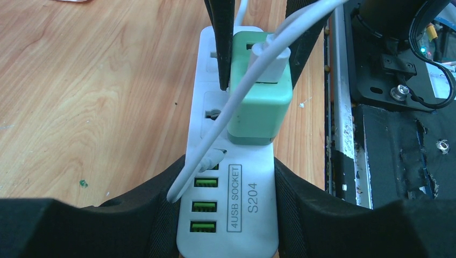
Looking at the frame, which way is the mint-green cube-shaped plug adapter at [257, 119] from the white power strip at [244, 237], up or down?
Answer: Up
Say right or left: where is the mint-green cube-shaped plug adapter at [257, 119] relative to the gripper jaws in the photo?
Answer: Right
